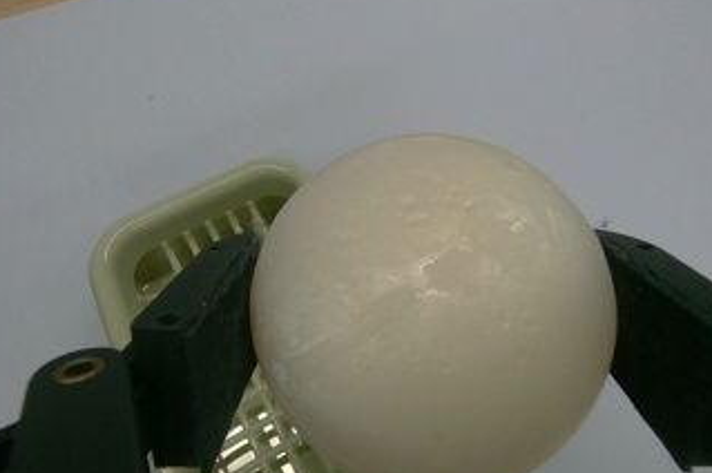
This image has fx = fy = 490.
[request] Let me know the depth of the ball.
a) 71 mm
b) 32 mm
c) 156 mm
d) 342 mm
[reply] a
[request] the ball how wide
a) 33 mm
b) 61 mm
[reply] b
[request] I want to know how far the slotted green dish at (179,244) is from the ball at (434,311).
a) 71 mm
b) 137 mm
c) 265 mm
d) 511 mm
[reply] b
